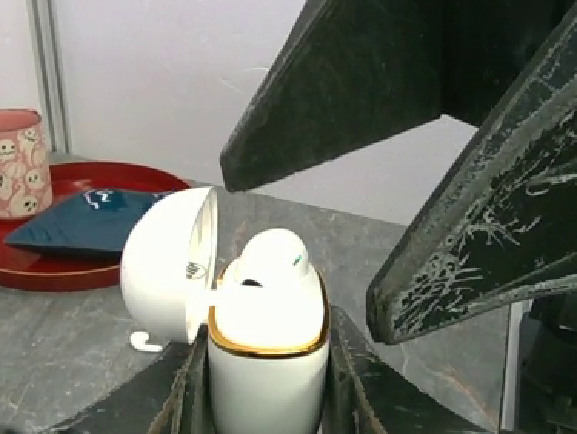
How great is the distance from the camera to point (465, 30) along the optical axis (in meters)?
0.18

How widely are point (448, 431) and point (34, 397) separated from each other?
19.09 inches

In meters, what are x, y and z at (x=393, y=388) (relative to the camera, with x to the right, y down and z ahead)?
(0.017, 0.027, 0.095)

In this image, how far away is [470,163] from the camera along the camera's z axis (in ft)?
0.34

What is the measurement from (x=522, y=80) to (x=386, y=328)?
0.05 meters

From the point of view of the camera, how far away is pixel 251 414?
10.4 cm

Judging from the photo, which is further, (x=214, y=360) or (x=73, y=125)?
(x=73, y=125)

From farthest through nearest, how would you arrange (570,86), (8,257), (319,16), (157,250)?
(8,257) > (319,16) > (157,250) > (570,86)

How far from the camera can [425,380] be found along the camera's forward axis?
0.54m

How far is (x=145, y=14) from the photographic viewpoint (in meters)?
0.86

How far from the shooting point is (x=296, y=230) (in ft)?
2.54

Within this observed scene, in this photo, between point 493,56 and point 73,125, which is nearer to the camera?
point 493,56

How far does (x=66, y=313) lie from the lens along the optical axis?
58.9cm

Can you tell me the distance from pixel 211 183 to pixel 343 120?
76.8 centimetres

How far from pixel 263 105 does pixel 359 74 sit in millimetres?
31

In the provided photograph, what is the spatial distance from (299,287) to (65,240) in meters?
0.59

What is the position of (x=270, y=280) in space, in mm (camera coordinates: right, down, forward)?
(-4, 13, 120)

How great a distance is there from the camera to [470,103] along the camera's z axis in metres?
0.18

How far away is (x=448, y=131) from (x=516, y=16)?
63.2 centimetres

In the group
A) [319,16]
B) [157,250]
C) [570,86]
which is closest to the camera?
[570,86]

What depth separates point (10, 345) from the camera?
1.774 feet

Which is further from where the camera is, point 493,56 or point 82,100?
point 82,100

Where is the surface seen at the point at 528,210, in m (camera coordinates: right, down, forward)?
(0.042, -0.001, 0.106)
